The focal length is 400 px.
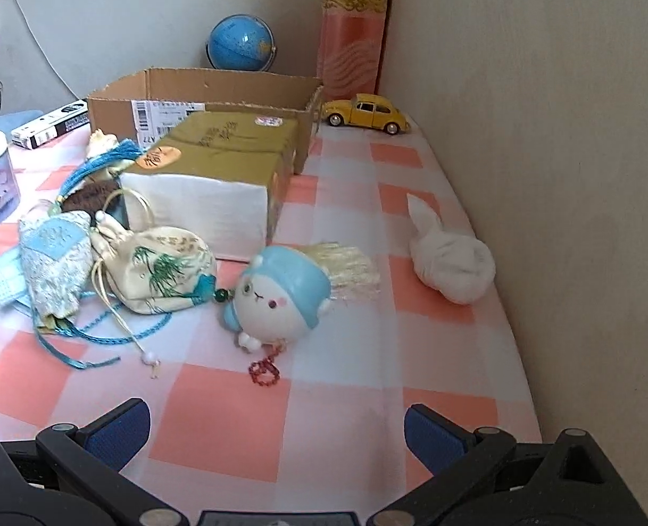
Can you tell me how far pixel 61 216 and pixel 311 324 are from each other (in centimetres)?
16.9

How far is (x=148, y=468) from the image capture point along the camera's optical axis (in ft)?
0.454

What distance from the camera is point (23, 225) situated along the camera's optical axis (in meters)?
0.191

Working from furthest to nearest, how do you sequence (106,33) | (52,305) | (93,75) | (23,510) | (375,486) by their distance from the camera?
(93,75)
(106,33)
(52,305)
(375,486)
(23,510)

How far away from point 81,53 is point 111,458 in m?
1.596

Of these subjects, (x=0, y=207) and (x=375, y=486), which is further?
(x=0, y=207)

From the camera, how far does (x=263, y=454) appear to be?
154 millimetres

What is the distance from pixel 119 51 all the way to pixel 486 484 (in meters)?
1.570

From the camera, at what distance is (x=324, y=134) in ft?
1.546

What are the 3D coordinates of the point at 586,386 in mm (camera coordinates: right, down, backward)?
(141, 59, -170)

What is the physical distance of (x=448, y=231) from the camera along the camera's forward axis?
32.4 centimetres

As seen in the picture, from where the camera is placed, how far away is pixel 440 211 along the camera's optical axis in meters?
0.347

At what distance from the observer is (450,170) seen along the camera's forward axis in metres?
0.419

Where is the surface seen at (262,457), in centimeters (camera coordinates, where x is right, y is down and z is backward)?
(-2.5, 8.2, -15.3)

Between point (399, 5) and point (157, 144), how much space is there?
725mm

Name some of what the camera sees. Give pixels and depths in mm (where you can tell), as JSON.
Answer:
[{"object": "yellow toy car", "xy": [366, 113], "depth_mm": 494}, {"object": "wrapped tissue pack", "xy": [217, 172], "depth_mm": 227}, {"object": "cream bamboo-print pouch", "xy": [156, 270], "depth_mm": 203}, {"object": "globe", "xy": [240, 44], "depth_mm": 1022}, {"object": "open cardboard box", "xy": [207, 102]}, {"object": "blue-and-white plush toy", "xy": [279, 297], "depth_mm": 181}]

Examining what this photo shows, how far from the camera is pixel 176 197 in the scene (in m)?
0.228

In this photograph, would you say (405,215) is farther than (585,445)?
Yes
